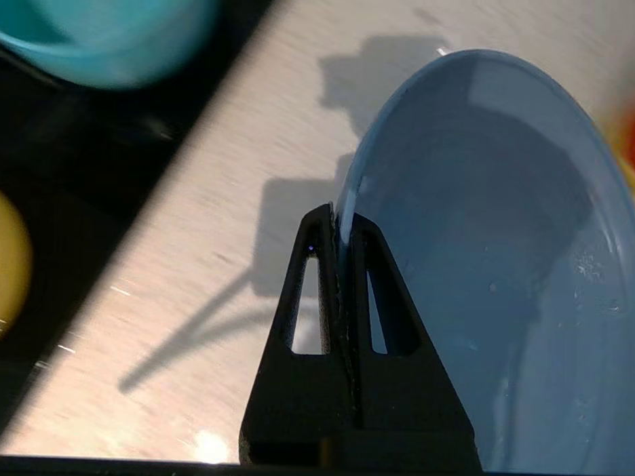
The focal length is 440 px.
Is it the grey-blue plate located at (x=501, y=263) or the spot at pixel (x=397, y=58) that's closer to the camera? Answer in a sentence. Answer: The grey-blue plate located at (x=501, y=263) sits closer.
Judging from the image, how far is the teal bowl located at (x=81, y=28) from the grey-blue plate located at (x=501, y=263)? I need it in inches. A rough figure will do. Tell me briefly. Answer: Best guess: 9 inches.
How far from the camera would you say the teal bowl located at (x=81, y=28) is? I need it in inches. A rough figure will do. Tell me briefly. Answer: 8 inches from the camera.
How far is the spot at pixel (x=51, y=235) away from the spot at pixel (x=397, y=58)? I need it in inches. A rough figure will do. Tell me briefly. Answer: roughly 8 inches
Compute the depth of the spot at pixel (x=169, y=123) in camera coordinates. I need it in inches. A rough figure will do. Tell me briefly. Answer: Maybe 9 inches.
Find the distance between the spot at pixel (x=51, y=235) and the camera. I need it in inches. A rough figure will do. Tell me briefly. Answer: Approximately 8 inches.
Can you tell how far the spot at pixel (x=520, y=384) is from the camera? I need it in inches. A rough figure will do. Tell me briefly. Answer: Roughly 8 inches.
